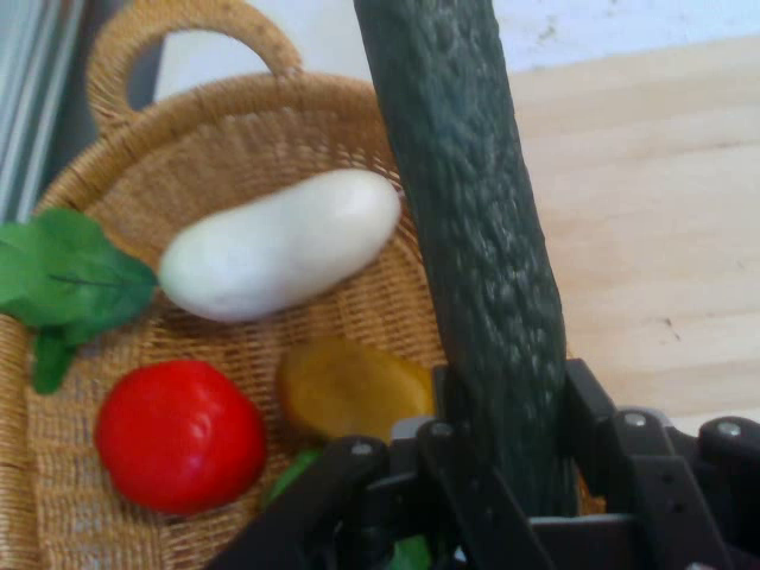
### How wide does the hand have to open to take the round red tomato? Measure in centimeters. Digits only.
7.3

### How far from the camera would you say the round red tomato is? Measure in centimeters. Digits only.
32.0

